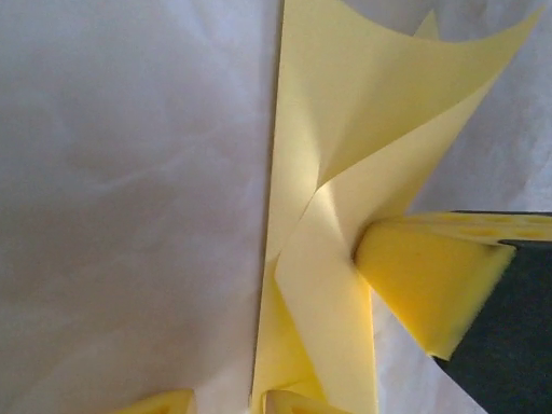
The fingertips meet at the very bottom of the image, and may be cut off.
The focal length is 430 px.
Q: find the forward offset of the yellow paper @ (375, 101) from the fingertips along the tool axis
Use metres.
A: Approx. 0.059 m.
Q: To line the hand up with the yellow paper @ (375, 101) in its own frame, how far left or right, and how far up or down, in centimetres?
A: You'd move 4.1 cm to the right and 5.9 cm up.
